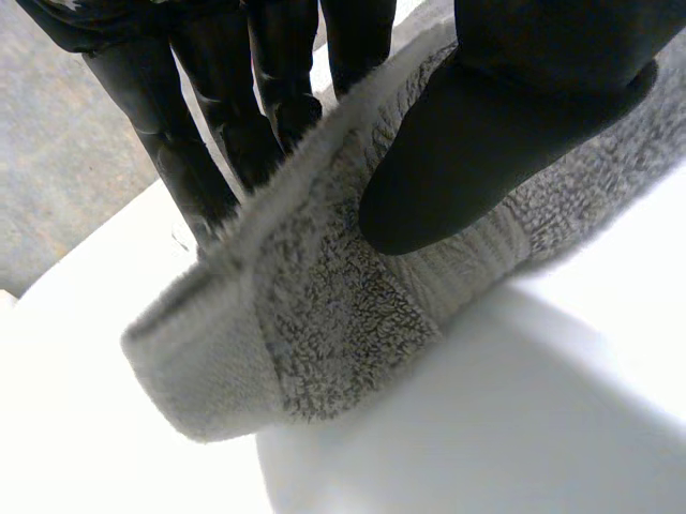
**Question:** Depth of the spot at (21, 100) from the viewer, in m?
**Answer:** about 0.531 m

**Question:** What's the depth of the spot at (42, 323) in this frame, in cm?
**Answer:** about 42.0 cm

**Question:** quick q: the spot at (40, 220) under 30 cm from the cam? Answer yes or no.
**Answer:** no

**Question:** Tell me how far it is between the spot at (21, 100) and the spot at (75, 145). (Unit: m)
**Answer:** about 0.074 m

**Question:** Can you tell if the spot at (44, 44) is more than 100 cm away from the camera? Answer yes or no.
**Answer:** no

